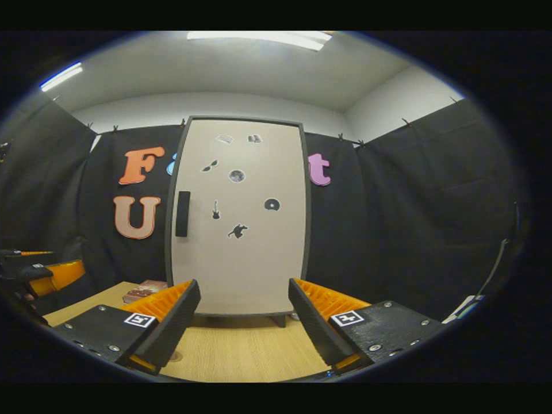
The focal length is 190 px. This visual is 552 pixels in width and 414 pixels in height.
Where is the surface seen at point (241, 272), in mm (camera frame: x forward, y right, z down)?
(434, -83, 192)

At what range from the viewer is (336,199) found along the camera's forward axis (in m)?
1.211

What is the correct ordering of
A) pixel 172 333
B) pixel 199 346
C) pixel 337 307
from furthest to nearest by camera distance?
1. pixel 199 346
2. pixel 337 307
3. pixel 172 333

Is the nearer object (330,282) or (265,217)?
(265,217)

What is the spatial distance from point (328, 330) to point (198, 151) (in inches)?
20.83

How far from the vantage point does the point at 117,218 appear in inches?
27.79

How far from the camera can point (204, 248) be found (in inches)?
16.33

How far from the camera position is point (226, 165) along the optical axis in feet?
1.565

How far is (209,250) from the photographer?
41.7cm

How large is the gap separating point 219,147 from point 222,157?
0.133 ft

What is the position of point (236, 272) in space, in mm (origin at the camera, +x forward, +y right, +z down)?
(430, -96, 190)

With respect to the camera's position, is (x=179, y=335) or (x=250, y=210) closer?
(x=179, y=335)

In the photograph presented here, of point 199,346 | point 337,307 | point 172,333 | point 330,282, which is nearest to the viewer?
point 172,333

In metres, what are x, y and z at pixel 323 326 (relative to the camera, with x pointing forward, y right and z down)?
(0.075, 0.029, 0.070)

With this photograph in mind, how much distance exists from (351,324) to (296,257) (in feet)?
1.406

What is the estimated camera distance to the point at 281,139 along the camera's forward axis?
1.801 ft

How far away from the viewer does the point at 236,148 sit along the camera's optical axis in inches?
19.66

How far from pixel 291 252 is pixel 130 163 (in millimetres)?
1035

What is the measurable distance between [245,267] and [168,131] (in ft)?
3.480

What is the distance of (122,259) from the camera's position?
68.7 cm

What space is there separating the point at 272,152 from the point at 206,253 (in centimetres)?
37.6

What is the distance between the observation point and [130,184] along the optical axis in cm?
78.3

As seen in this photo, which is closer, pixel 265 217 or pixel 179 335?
pixel 179 335
